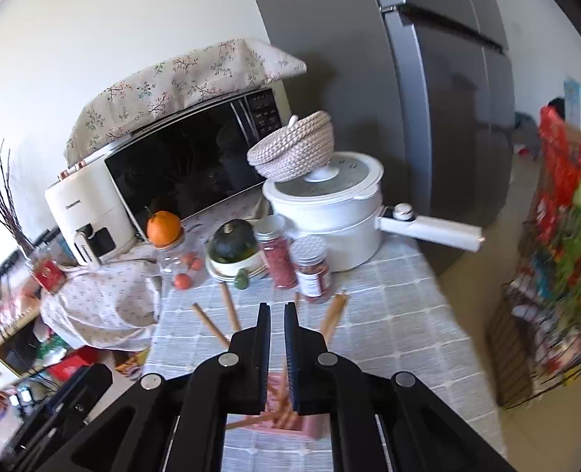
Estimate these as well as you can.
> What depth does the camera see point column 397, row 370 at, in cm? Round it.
31 centimetres
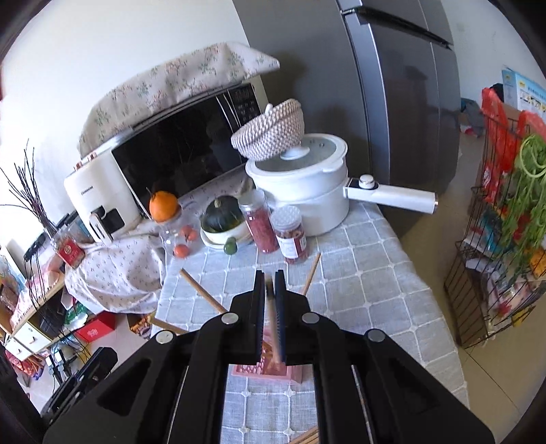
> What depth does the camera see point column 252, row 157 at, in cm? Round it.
44 centimetres
